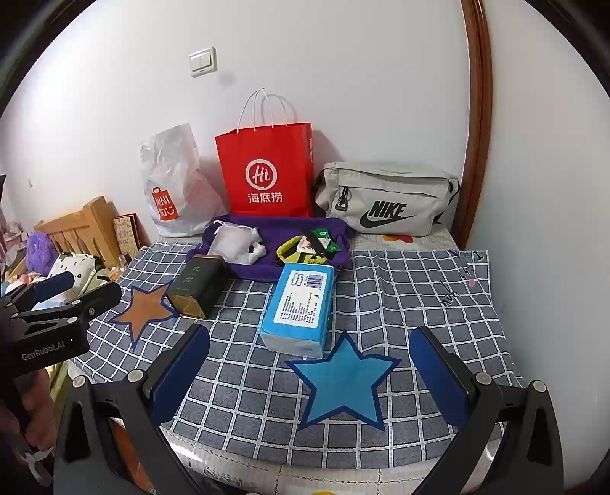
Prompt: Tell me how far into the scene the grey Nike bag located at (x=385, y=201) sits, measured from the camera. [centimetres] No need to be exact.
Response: 54 cm.

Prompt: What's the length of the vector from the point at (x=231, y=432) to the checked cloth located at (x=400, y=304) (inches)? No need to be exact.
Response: About 14 in, straight-line.

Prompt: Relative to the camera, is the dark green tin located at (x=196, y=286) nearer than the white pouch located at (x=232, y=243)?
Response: yes

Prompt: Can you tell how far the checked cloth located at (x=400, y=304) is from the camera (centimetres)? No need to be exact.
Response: The camera is 40 cm from the checked cloth located at (x=400, y=304).

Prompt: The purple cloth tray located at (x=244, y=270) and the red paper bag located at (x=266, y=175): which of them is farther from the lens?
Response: The red paper bag is further away.

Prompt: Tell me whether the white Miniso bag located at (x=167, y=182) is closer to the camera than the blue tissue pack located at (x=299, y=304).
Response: no

